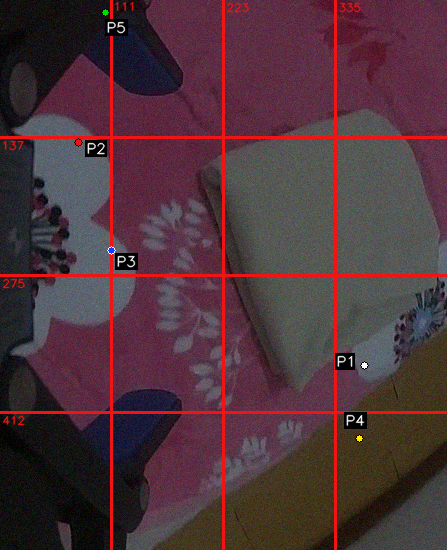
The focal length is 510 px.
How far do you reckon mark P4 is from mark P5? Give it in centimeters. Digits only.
102.0
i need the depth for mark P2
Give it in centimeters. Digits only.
41.3
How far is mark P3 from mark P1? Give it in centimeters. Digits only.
28.6
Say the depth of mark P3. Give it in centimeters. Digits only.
43.1
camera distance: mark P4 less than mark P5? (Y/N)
N.
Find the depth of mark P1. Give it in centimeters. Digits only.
53.2
